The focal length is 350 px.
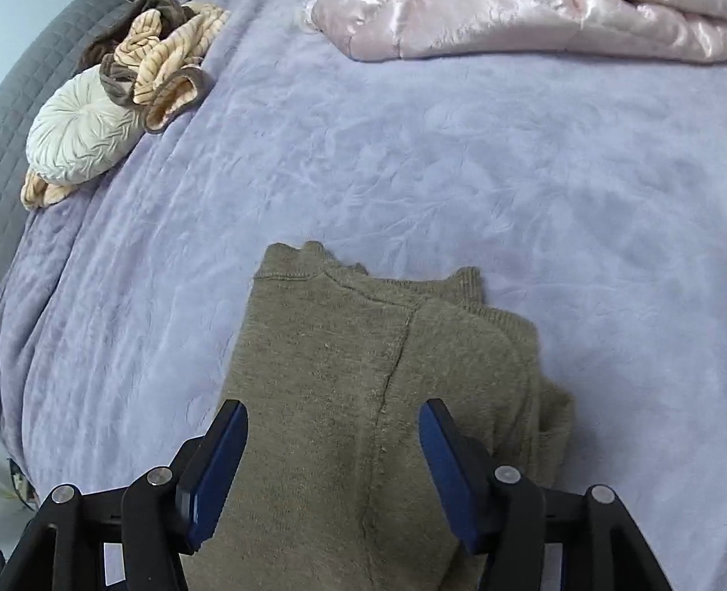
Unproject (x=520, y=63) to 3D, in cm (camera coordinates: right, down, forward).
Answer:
(14.1, -20.1, 23.3)

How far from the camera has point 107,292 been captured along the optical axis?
388 mm

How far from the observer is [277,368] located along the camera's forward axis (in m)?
0.215

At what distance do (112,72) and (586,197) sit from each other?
83.5cm

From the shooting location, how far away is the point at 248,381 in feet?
0.713

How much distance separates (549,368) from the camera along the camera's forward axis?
0.163m

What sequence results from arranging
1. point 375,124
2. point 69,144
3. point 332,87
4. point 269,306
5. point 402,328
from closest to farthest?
1. point 402,328
2. point 269,306
3. point 375,124
4. point 332,87
5. point 69,144

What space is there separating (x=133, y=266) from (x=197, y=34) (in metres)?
0.521

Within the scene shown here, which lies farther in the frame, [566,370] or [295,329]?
[295,329]

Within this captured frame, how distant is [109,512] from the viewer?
54 mm

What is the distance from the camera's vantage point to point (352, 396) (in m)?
0.186

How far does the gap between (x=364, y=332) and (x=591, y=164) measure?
0.184 meters

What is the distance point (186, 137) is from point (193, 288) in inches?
11.06

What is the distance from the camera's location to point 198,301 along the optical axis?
0.301 metres

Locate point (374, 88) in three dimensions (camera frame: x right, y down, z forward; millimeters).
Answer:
(15, -202, 300)

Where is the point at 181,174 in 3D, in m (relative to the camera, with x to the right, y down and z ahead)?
(-0.239, -0.166, 0.404)

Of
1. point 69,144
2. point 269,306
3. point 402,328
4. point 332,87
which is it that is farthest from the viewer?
point 69,144

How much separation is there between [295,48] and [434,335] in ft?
1.495

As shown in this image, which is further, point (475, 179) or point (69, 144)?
point (69, 144)

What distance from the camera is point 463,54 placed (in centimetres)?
26.8

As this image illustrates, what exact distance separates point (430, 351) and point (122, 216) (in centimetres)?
55.6

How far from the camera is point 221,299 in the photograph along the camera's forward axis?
287 millimetres

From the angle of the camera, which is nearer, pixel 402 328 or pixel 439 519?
pixel 439 519
